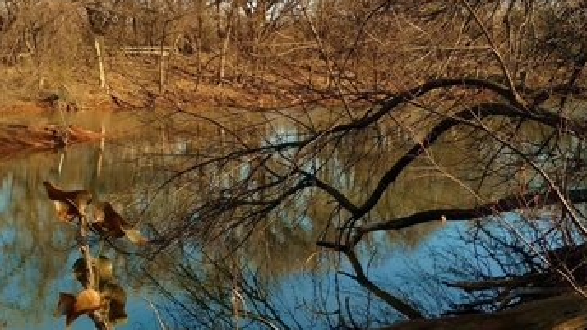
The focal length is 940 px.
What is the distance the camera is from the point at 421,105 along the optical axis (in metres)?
7.57

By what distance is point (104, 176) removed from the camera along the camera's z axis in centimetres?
1978

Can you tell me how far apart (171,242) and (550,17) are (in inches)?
151

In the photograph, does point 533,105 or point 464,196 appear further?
point 464,196

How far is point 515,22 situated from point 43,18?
33156mm

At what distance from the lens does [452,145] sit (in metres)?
8.99

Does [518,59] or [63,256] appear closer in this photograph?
[518,59]

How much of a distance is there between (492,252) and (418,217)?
164 centimetres

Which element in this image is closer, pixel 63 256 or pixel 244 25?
pixel 244 25

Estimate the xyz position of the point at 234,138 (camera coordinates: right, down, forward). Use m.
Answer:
(-0.55, -0.24, 8.61)

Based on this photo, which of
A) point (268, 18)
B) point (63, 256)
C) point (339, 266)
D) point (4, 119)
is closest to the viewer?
point (268, 18)

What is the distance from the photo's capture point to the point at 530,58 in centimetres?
757

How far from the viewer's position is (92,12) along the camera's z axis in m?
39.2

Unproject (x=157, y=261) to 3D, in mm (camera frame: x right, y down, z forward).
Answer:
(-1602, 1136, 10973)

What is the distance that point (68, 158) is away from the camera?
81.6 feet

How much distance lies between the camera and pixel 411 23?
7136 millimetres

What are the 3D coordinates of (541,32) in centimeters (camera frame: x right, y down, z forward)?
(216, -116, 825)

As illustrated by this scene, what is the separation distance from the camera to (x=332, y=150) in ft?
28.7

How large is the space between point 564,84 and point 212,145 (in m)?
3.27

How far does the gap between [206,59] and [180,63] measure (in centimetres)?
25

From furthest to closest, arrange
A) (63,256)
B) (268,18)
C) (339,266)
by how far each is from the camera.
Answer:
(63,256) → (339,266) → (268,18)

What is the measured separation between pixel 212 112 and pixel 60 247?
6.82 m

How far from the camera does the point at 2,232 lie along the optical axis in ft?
53.5
